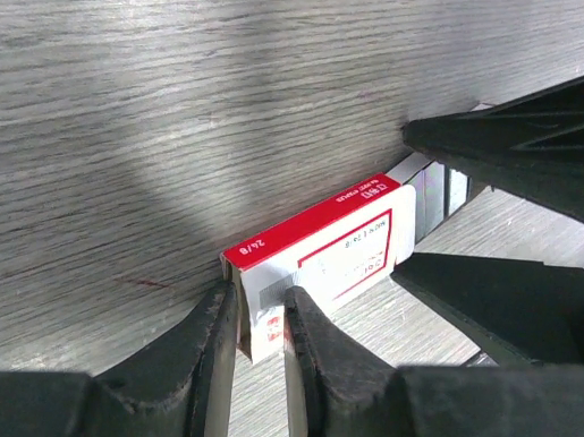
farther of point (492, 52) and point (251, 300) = point (492, 52)
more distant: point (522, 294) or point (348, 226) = point (522, 294)
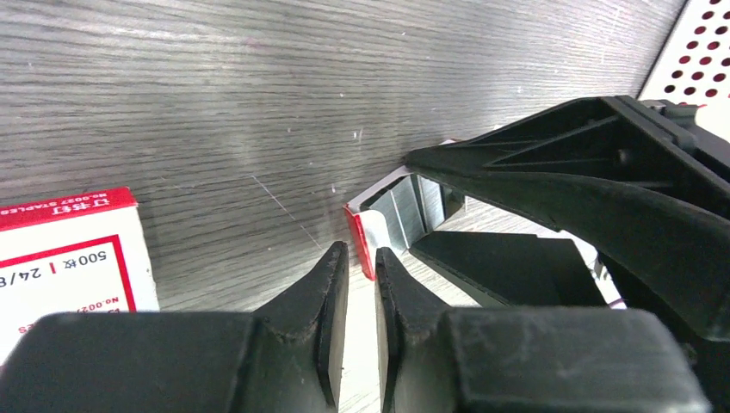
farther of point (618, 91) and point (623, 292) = point (618, 91)
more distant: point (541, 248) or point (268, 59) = point (541, 248)
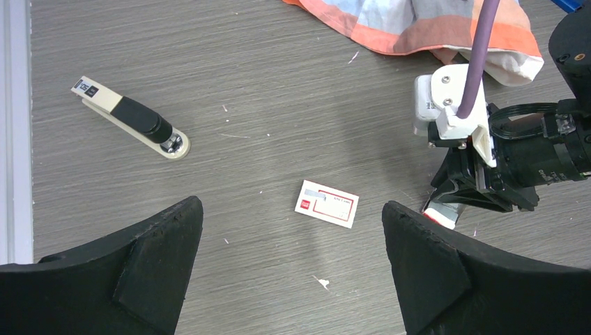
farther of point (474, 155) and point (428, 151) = point (428, 151)
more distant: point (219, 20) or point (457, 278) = point (219, 20)
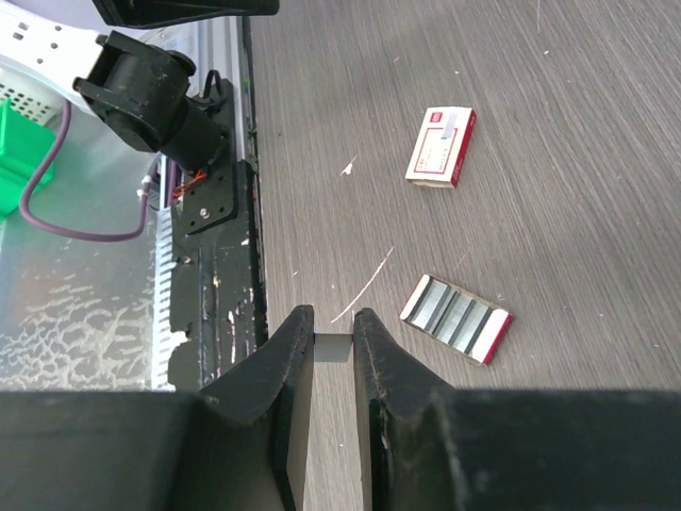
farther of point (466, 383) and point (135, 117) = point (135, 117)
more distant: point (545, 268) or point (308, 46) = point (308, 46)
